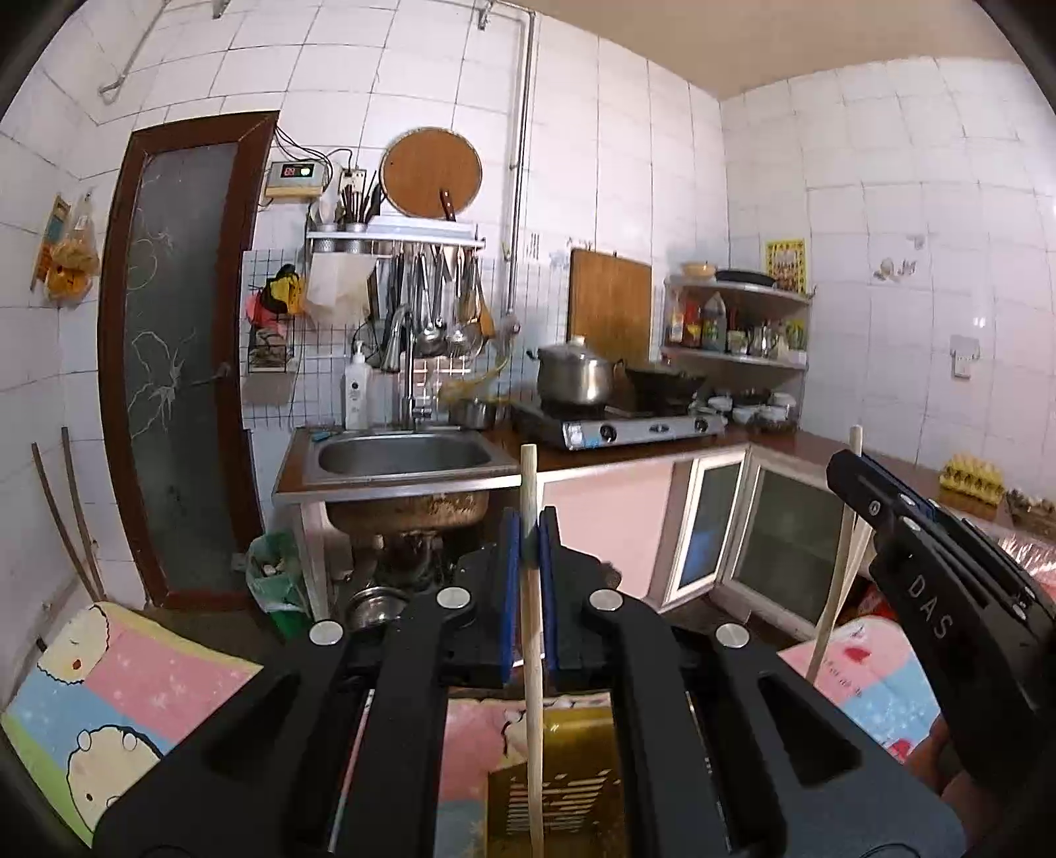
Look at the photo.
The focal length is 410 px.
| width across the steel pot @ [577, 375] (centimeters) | 24.1 |
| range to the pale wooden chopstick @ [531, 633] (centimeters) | 10.7 |
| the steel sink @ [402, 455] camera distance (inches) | 41.8 |
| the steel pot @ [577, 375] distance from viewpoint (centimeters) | 120.9 |
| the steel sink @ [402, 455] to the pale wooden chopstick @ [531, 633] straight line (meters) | 1.014 |
